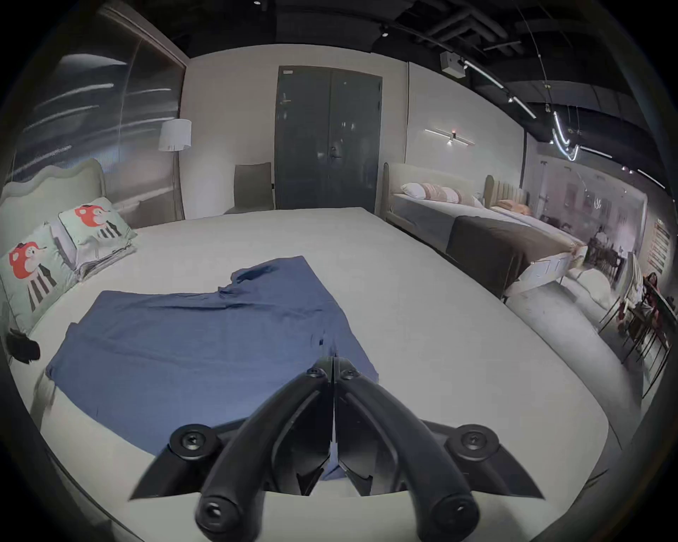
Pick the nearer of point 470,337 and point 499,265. Point 470,337 is the nearer one.
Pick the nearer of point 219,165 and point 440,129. Point 219,165 is the nearer one.
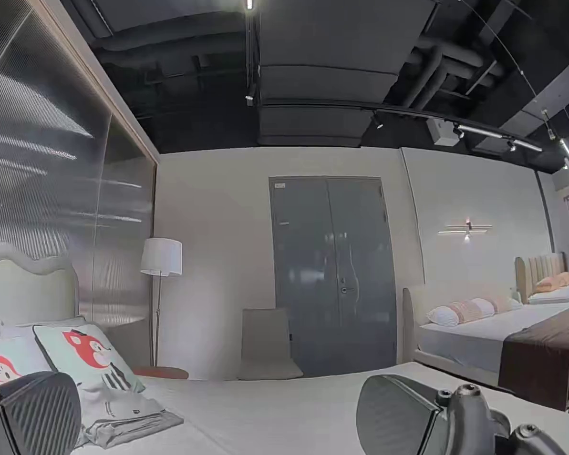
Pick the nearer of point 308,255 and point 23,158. Point 23,158 is the nearer one.
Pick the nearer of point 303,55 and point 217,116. Point 303,55 is the nearer one.
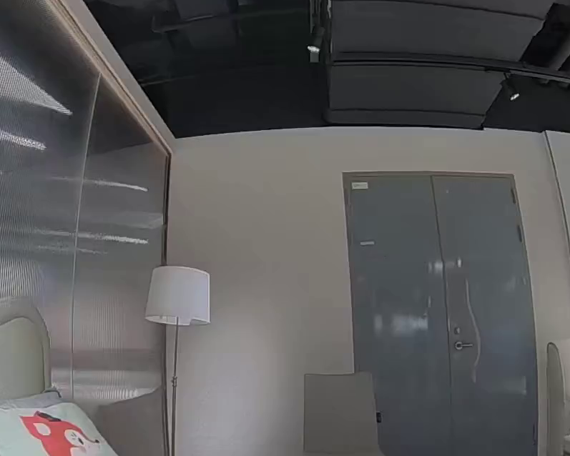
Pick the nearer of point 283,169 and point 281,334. Point 281,334 is the nearer one.
